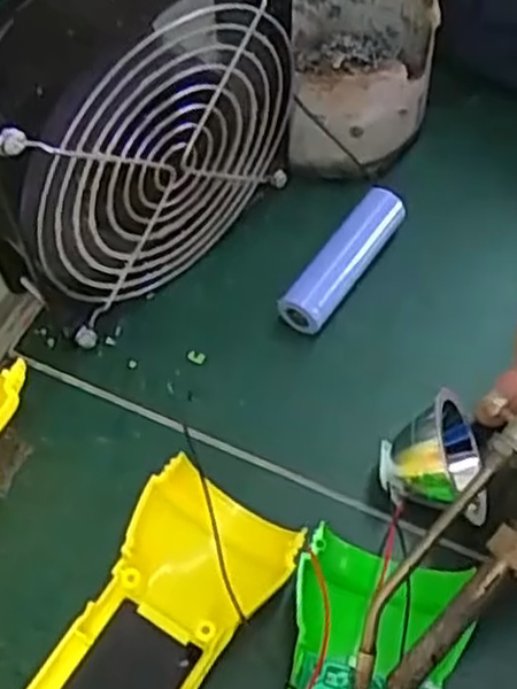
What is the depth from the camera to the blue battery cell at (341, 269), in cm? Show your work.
Opposite edges: (397, 195), (290, 326)
True span parallel to the image plane ≈ 6.6 cm
Apparent span = √((397 − 290)² + (326 − 195)²) = 169 px
Focal length ≈ 860 px
Distance = focal length × true span / apparent span = 860 × 6.6 / 169 = 33.6 cm
